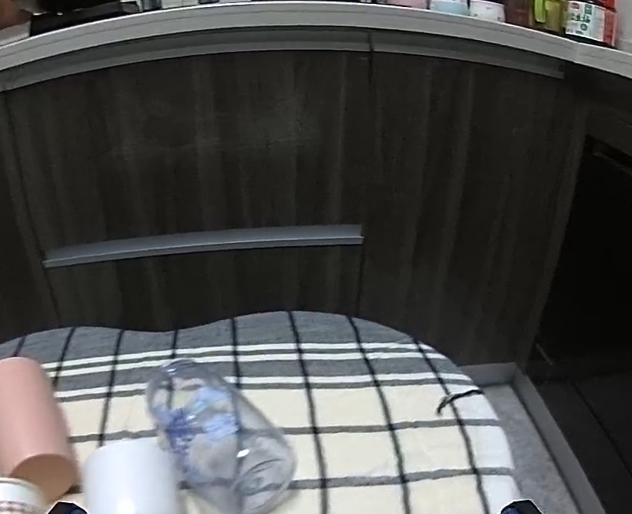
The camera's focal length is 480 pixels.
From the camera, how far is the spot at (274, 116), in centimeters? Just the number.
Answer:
76.5
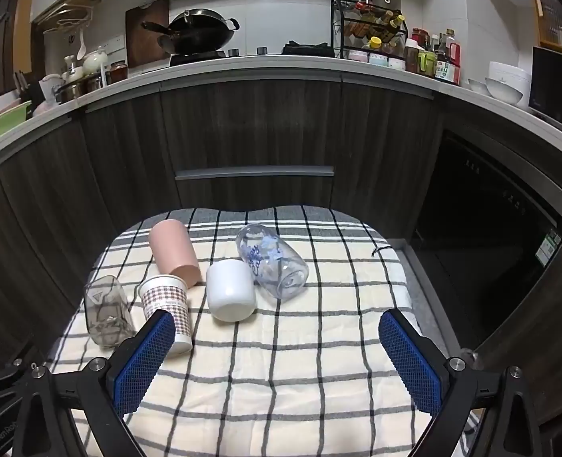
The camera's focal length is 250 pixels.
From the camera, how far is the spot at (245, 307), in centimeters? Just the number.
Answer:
29.9
